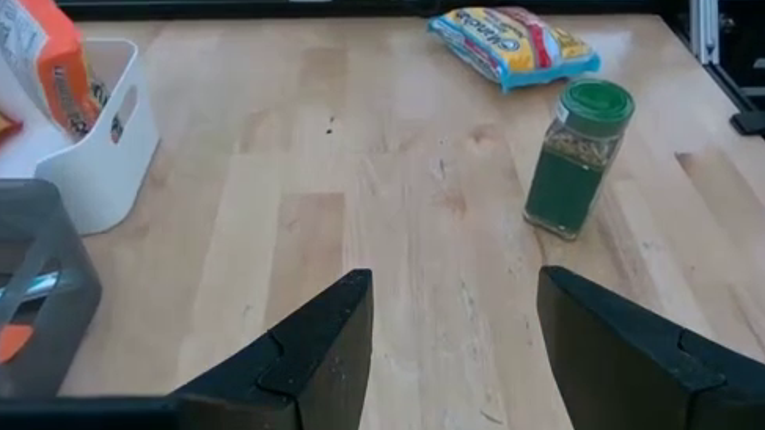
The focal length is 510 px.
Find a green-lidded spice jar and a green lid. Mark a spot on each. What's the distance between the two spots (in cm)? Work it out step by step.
Green-lidded spice jar: at (583, 137), depth ≈ 30.6 cm
Green lid: at (597, 104), depth ≈ 30.3 cm
Offset in the image plane ≈ 2.1 cm
Depth offset = 30.6 − 30.3 = 0.3 cm
Straight-line distance = √(offset in the image plane² + depth offset²) = √(2.1² + 0.3²) = 2.1 cm
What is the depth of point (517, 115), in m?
0.467
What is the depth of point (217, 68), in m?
0.512
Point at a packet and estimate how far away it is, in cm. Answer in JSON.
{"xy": [32, 32], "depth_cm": 27.8}
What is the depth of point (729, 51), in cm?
64.2
